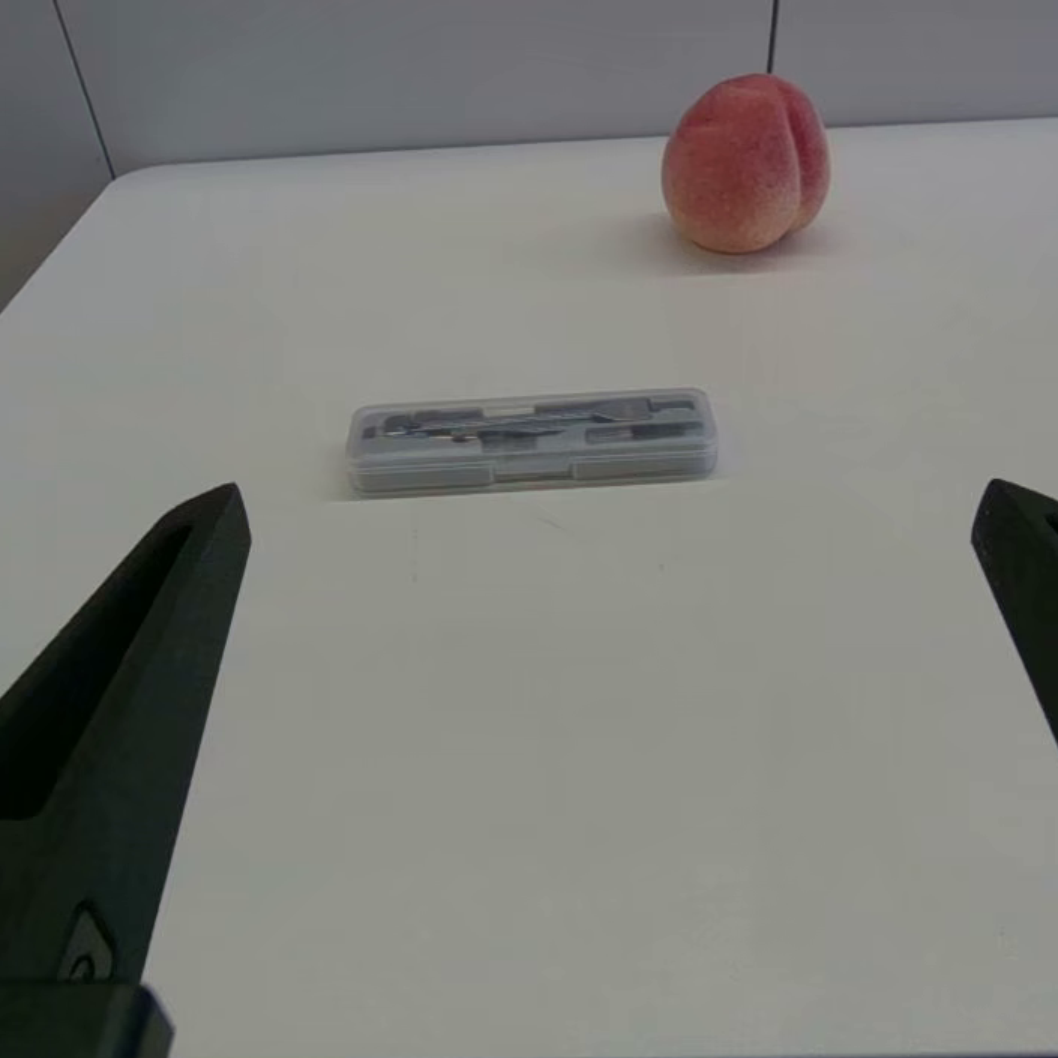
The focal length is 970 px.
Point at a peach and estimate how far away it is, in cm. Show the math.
Position in the image: (748, 152)
Edge pixels: (663, 191), (824, 137)
Apparent size = sqrt((824 - 663)^2 + (191 - 137)^2) = 170 px
True size: about 7.3 cm
Distance from the camera = focal length * true size / apparent size = 970 * 7.3 / 170 = 41.7 cm
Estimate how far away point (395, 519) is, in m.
0.32
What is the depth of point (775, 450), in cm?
34.1
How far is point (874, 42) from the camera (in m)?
0.56
